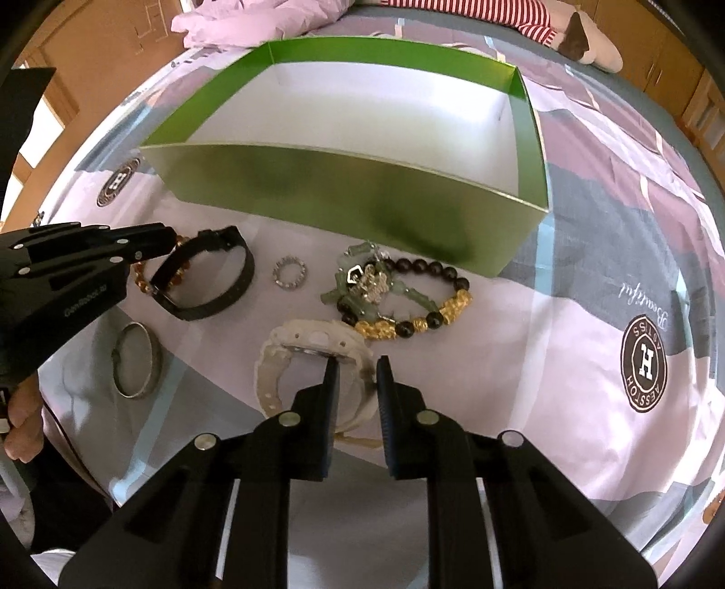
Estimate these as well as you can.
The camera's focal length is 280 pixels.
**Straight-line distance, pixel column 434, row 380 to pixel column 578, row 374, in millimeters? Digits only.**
104

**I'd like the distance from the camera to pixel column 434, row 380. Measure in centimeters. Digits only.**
14.5

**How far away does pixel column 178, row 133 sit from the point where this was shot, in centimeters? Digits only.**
17.6

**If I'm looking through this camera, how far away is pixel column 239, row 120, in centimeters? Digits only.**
24.4

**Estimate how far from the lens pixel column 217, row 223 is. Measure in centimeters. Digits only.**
19.5

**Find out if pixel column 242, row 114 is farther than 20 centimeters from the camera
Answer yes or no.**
yes

